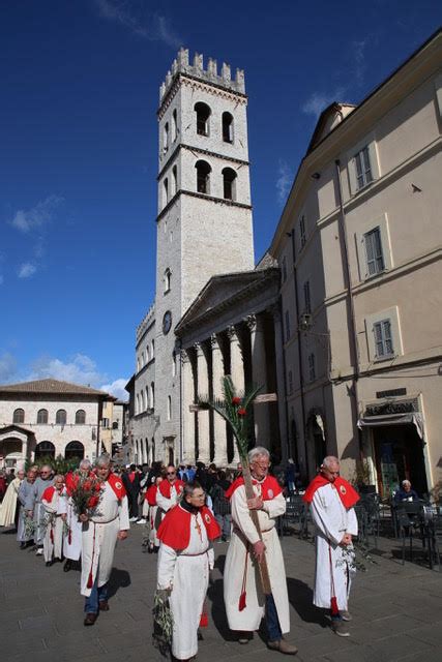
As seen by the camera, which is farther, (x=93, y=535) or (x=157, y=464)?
(x=157, y=464)

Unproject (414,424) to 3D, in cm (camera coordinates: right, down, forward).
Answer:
(537, 260, 1305)

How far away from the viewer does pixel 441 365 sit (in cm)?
1269

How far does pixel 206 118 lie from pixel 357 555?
4448 cm

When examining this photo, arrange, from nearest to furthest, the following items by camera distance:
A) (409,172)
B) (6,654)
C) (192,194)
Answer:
(6,654)
(409,172)
(192,194)

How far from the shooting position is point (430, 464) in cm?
1280

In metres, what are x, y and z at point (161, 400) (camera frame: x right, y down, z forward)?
(-5.21, 6.17, 41.53)

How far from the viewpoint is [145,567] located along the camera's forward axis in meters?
8.82

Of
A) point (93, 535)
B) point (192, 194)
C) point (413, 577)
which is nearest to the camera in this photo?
point (93, 535)

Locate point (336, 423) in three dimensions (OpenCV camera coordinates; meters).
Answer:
(3.93, 3.14, 15.94)

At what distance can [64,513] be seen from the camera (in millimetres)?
9211

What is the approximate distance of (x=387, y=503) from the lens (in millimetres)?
13047

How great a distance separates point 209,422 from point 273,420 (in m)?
7.55

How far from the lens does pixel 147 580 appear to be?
7711mm

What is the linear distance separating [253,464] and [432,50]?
13.5 m

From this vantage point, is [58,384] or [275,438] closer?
[275,438]

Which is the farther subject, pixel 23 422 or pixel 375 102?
pixel 23 422

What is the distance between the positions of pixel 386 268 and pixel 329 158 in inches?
214

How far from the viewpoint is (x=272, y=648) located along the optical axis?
4621mm

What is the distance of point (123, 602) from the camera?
21.1 ft

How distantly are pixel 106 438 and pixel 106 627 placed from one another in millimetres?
48735

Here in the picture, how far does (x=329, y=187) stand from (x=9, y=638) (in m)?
16.2

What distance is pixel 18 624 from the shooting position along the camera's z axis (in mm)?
5602
